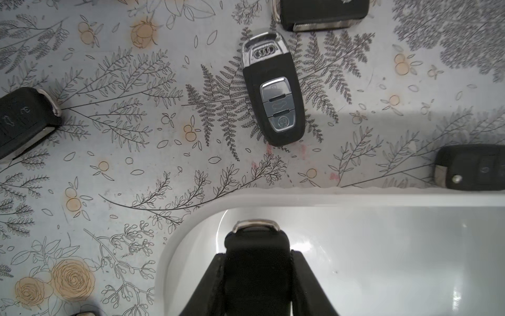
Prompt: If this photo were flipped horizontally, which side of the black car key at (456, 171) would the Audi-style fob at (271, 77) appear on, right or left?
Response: right

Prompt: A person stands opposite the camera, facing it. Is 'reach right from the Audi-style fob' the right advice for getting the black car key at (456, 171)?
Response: no

